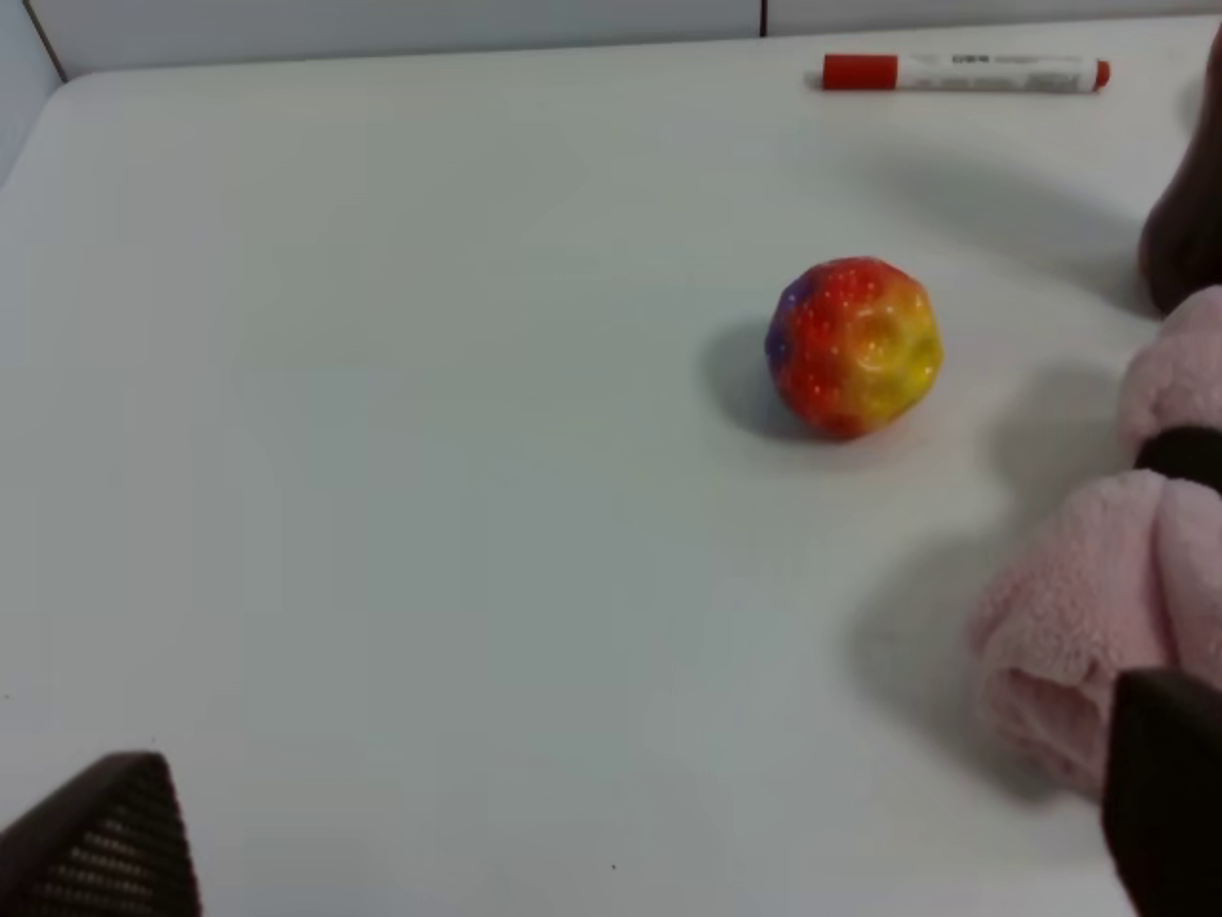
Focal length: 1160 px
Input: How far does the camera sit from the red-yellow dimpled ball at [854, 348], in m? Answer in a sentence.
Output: The red-yellow dimpled ball at [854, 348] appears at a camera distance of 0.429 m.
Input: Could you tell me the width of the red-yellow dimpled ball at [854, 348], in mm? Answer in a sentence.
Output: For the red-yellow dimpled ball at [854, 348], the width is 64 mm.
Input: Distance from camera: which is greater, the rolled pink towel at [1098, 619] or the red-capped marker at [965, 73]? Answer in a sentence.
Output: From the camera's viewpoint, the farther of the rolled pink towel at [1098, 619] and the red-capped marker at [965, 73] is the red-capped marker.
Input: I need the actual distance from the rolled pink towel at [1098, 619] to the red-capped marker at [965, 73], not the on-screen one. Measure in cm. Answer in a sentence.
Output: A string stretched from the rolled pink towel at [1098, 619] to the red-capped marker at [965, 73] would measure 36.7 cm.
